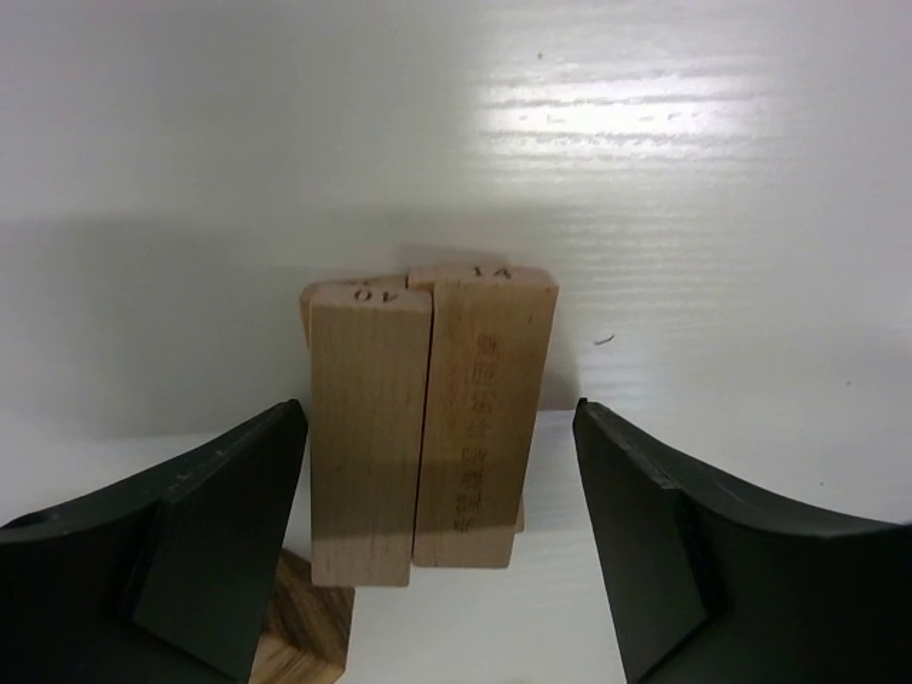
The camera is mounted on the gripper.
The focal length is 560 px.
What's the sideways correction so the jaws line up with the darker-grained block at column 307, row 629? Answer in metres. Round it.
About 0.04 metres to the left.

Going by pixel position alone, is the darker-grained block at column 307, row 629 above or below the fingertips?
In the picture, the darker-grained block at column 307, row 629 is below the fingertips.

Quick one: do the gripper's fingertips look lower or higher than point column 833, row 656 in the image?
The gripper's fingertips are higher in the image.

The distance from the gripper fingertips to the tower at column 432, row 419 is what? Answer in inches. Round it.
roughly 1 inch

